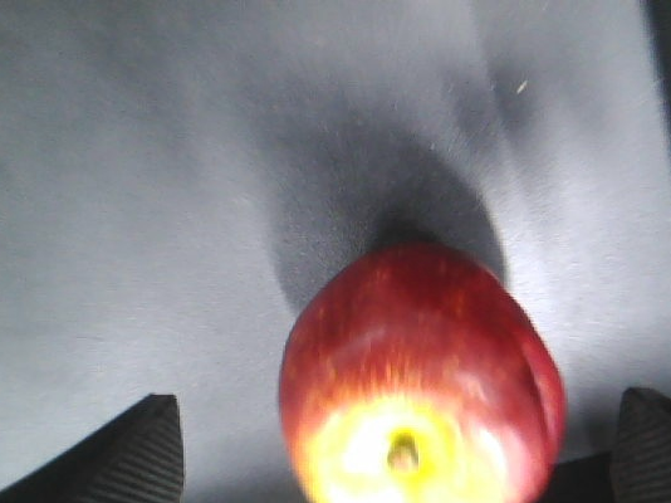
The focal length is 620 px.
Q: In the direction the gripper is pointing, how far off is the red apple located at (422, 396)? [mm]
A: I'd say 14mm.
